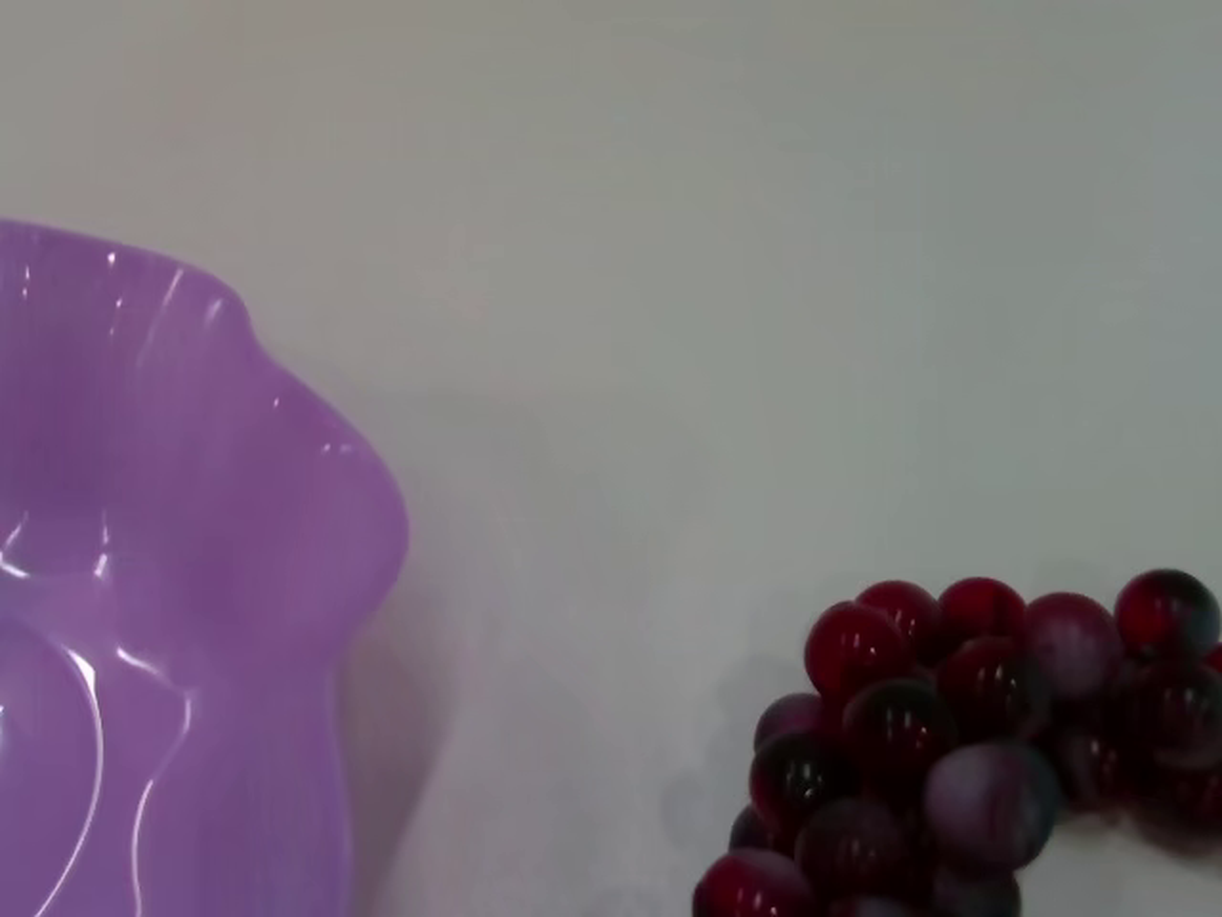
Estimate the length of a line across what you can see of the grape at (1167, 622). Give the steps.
Real size ~ 1.6 cm
Edges: (1167, 570), (1167, 656)
Size in pixels = 656 - 570 = 86 px
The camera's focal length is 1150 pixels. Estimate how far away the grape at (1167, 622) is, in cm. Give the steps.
Depth = focal length * real size / size in pixels = 1150 * 1.6 / 86 = 21.4 cm
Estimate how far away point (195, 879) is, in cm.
20.5
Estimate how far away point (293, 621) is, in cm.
21.0
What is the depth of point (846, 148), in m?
0.364
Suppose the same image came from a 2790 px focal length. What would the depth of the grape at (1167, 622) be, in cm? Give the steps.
Depth = focal length * real size / size in pixels = 2790 * 1.6 / 86 = 51.9 cm
